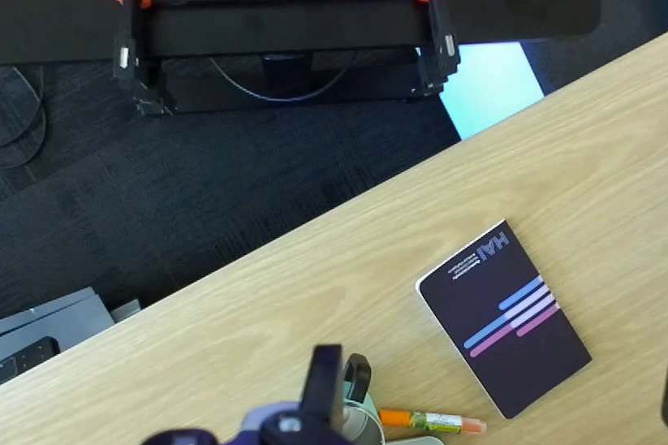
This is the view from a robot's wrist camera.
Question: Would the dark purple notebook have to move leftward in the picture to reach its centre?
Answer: Yes.

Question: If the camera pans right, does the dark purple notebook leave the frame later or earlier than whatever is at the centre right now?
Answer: Later.

